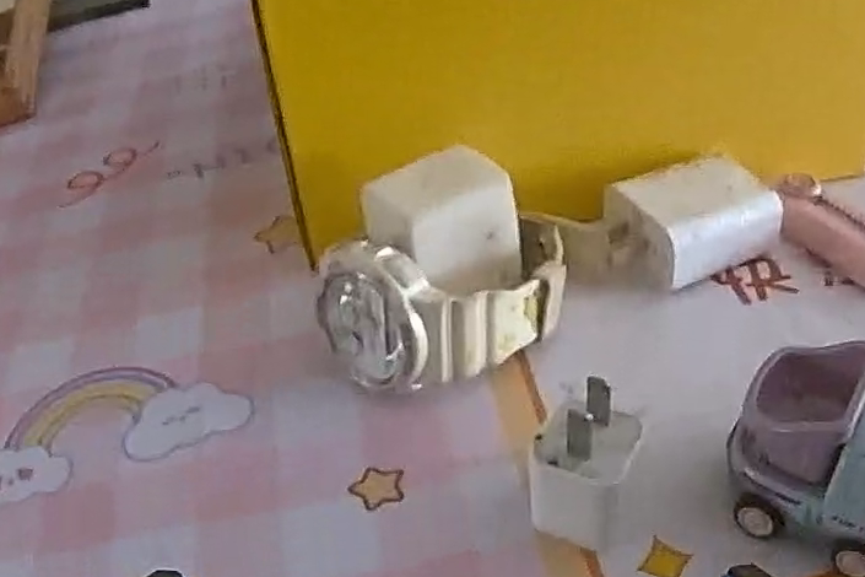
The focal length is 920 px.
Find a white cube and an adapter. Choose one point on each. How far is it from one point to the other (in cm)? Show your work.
White cube: pixel (443, 215), depth ≈ 27.9 cm
Adapter: pixel (582, 464), depth ≈ 22.6 cm
Difference in the image plane ≈ 7.9 cm
Depth difference = 27.9 - 22.6 = 5.3 cm
Distance = √(difference in the image plane² + depth difference²) = √(7.9² + 5.3²) = 9.5 cm
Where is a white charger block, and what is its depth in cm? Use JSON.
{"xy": [692, 222], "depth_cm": 30.2}
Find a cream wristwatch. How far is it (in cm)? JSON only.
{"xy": [426, 305], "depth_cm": 26.1}
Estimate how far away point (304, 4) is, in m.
0.271
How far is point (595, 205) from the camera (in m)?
0.344
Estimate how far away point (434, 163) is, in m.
0.293
